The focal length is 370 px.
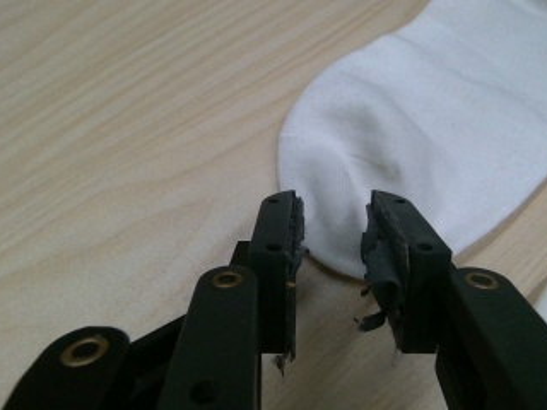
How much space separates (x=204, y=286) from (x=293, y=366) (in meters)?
0.048

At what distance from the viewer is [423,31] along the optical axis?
15.5 cm

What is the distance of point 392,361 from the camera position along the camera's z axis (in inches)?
3.86

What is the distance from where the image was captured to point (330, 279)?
0.344ft

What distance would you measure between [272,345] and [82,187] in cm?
9.6

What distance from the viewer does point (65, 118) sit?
0.147 meters

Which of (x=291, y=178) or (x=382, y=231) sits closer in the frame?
(x=382, y=231)

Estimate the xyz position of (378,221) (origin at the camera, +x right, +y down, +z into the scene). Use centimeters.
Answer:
(2.6, 0.4, 8.9)

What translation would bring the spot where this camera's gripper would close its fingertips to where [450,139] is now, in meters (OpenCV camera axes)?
(0.045, -0.031, 0.016)

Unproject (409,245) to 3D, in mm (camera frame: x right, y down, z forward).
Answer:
(27, 8, 71)

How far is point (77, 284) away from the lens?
4.58 inches

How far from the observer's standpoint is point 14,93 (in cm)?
15.6

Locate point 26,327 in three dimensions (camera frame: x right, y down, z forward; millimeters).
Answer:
(-71, 35, 112)

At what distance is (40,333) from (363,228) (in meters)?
0.096

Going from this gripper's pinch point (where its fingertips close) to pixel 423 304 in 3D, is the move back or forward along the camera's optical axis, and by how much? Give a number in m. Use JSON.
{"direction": "back", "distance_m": 0.043}

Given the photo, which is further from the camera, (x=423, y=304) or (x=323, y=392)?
(x=323, y=392)

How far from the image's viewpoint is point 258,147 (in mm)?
134

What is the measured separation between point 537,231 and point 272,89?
10.5cm

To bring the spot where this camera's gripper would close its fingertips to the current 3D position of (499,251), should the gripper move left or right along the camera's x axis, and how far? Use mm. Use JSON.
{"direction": "right", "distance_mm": 51}

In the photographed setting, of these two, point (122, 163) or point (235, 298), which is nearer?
point (235, 298)

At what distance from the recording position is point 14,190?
0.440 ft

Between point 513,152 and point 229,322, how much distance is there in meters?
0.118

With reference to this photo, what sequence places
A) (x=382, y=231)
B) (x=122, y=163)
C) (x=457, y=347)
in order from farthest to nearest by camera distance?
1. (x=122, y=163)
2. (x=382, y=231)
3. (x=457, y=347)

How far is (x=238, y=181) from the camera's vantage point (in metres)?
0.128

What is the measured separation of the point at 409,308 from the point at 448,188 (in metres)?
0.061

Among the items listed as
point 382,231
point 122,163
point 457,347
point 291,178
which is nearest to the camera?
point 457,347

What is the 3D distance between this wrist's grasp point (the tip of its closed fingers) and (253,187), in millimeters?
32
